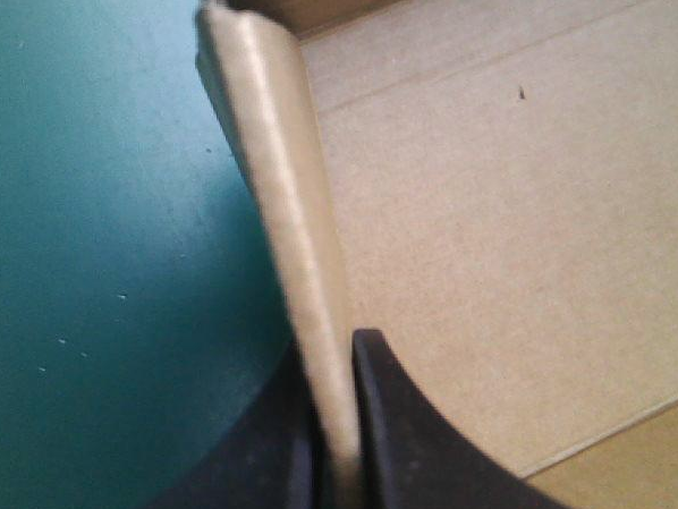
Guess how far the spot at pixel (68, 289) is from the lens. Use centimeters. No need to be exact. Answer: Its depth is about 24 cm.
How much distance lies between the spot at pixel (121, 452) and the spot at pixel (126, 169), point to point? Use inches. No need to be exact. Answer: The distance is about 5 in.
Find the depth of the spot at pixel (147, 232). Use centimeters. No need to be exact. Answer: The camera is 24 cm from the spot at pixel (147, 232).
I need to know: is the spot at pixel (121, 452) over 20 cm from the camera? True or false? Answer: True
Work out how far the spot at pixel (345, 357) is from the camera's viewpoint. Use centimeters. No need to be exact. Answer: Around 9 cm.
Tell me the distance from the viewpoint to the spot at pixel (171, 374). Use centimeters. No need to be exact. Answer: 25 cm.
